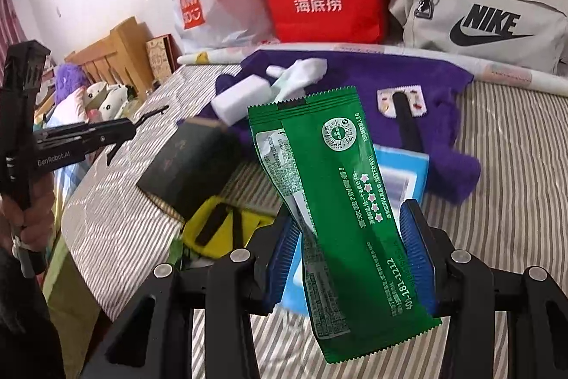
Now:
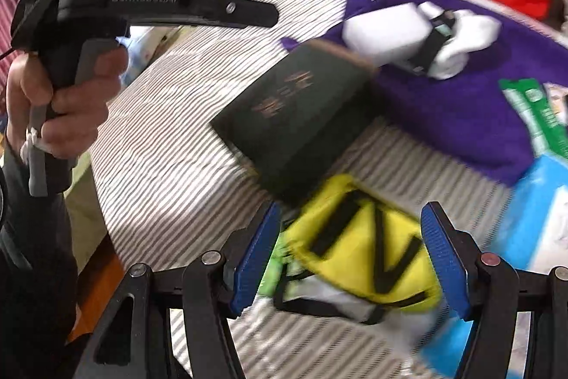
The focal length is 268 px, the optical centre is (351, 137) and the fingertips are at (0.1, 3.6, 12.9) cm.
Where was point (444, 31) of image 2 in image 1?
[279, 83]
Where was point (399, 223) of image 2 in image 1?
[247, 218]
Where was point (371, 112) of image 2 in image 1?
[233, 155]
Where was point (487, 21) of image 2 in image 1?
[309, 61]
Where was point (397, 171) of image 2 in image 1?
[257, 189]
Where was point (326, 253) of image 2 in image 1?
[207, 243]
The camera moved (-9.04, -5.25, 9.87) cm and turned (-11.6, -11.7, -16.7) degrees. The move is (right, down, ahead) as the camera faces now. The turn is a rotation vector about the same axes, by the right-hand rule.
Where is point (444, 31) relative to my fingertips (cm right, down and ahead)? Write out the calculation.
Same point in image 1: (279, 83)
Lens distortion: too large to triangulate
Depth ~ 25.4 cm
Right of the camera ~ 9.8 cm
Down from the camera ~ -11.1 cm
From the fingertips = (right, down, depth) - fingertips = (9.8, -11.1, 25.4) - (0.1, 3.6, 12.9) = (9.7, -14.7, 12.5) cm
Between the fingers? no
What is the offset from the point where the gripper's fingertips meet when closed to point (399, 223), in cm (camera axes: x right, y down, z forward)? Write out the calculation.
Same point in image 1: (247, 218)
Lens distortion: too large to triangulate
Depth ~ 16.5 cm
Right of the camera ~ 3.1 cm
Down from the camera ~ 5.6 cm
From the fingertips = (right, down, depth) - fingertips = (3.1, 5.6, 16.5) - (0.1, 3.6, 12.9) = (3.0, 2.0, 3.6) cm
Between the fingers? no
